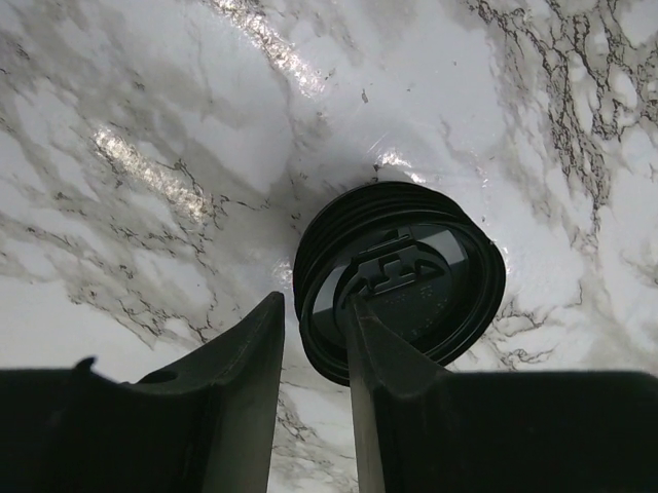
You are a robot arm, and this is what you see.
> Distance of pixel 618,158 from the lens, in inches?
About 8.5 inches.
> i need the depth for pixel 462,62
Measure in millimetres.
Estimated at 187 millimetres.
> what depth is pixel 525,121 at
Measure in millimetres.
About 202 millimetres from the camera.
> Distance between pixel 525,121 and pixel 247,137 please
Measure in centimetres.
Around 13.8 centimetres.
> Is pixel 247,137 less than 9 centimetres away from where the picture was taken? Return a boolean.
false
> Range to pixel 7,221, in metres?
0.181 metres, roughly.
